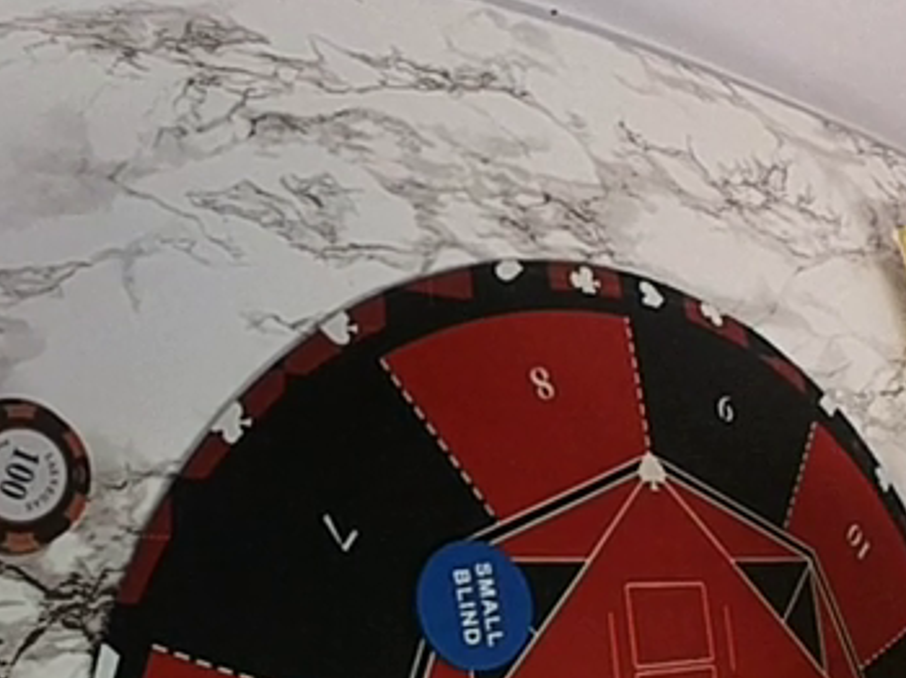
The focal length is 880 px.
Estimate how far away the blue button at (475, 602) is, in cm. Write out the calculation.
True size ≈ 4.7 cm
Opposite edges: (475, 542), (475, 668)
Size in the image = 668 - 542 = 126 px
Depth = focal length · true size / size in the image = 880 · 4.7 / 126 = 32.8 cm
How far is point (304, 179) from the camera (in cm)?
35.0
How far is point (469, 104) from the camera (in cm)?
40.7
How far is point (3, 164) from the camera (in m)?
0.293
